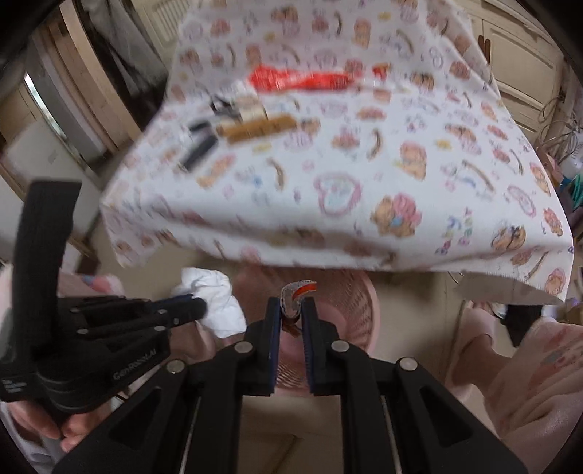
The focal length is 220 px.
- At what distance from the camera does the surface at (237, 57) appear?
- ~248 mm
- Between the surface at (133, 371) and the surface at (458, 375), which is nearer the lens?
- the surface at (133, 371)
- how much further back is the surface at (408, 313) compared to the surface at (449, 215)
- ~348 mm
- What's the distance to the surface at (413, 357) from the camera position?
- ~413 mm
